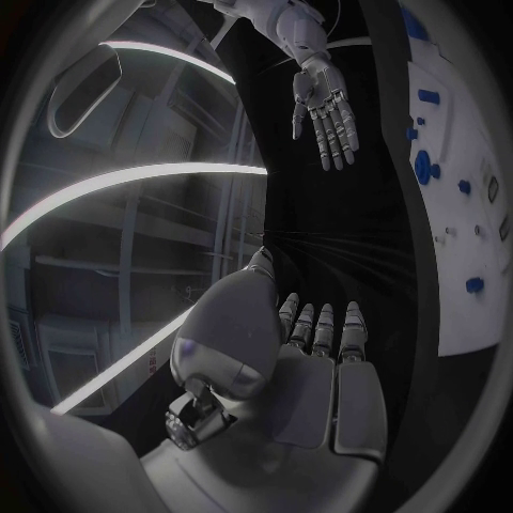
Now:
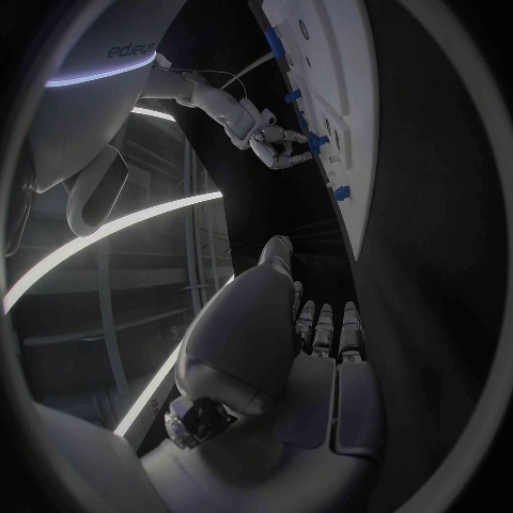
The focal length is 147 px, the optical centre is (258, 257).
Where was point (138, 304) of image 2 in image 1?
[159, 253]
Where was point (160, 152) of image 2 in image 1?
[210, 110]
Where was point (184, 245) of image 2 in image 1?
[216, 210]
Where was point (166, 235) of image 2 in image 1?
[200, 195]
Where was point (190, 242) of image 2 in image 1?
[224, 209]
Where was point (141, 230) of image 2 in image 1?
[177, 182]
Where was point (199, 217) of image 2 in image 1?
[237, 187]
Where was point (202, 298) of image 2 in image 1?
[222, 270]
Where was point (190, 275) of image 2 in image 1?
[216, 242]
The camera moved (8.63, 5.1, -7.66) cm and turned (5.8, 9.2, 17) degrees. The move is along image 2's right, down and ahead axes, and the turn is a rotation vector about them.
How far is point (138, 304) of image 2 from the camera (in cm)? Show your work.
Same point in image 1: (159, 253)
Lens distortion: too large to triangulate
Depth by eye ~ 155.0 cm
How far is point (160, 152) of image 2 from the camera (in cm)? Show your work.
Same point in image 1: (210, 110)
Lens distortion: too large to triangulate
Depth by eye ~ 210.8 cm
